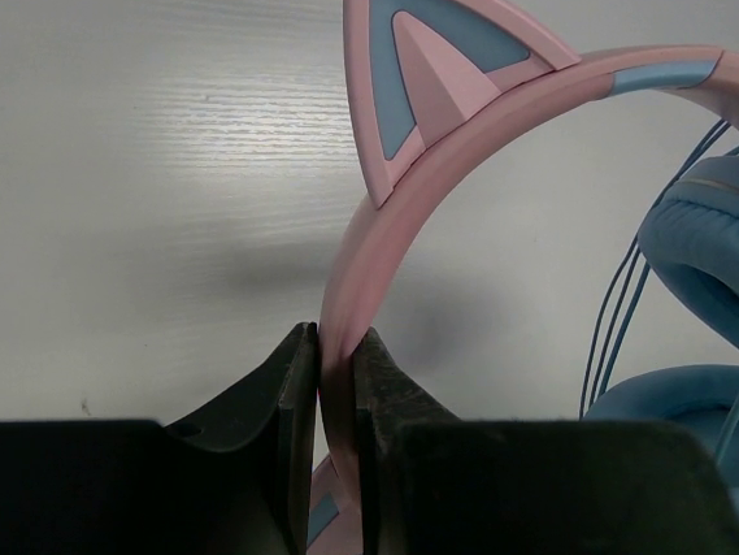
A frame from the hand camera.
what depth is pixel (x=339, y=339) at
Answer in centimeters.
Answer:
11.9 centimeters.
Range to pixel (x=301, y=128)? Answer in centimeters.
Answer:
24.4 centimeters.
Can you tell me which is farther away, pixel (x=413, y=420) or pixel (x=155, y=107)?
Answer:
Pixel (x=155, y=107).
